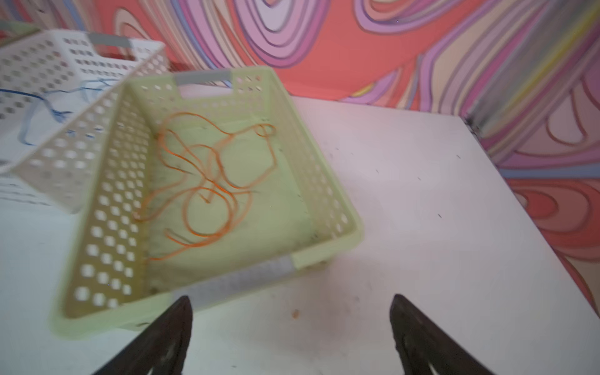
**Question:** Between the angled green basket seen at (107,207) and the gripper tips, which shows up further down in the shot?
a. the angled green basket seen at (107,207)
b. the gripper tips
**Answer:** b. the gripper tips

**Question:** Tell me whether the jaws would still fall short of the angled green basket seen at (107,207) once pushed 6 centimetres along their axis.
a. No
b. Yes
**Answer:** b. Yes

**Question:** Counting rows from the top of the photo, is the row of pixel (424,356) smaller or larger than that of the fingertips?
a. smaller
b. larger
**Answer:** b. larger

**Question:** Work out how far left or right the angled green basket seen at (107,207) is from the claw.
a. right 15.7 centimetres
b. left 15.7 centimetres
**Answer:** b. left 15.7 centimetres

